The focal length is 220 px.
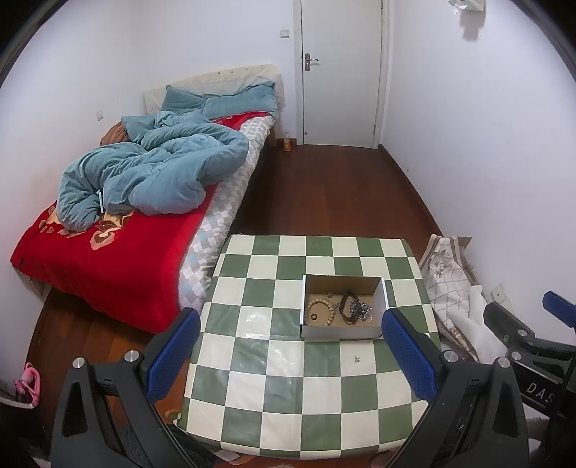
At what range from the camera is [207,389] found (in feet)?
1.185

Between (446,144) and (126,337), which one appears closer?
(126,337)

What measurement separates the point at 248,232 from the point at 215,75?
1757 millimetres

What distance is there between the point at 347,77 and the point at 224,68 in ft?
4.093

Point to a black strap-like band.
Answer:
(348, 308)

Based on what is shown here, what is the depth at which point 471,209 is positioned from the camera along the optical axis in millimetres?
872

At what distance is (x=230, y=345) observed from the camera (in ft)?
1.428

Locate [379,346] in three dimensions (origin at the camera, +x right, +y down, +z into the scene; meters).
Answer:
(0.198, 0.224, 0.422)

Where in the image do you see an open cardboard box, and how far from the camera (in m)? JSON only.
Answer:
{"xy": [342, 337], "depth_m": 0.430}

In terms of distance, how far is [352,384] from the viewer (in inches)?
14.54

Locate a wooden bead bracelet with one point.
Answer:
[320,311]

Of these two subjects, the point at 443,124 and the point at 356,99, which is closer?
the point at 443,124

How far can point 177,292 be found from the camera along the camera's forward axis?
0.527 m

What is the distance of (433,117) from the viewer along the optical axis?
109.4 cm

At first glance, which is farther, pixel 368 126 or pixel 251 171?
pixel 368 126

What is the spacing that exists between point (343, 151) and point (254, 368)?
2299 mm

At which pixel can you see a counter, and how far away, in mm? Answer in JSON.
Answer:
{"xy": [251, 396], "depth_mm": 357}

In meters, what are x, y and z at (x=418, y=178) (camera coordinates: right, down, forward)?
(1.010, -0.520, 1.479)

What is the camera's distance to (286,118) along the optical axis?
2.087m

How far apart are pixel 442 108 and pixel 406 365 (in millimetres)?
1577

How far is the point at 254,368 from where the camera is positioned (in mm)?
402
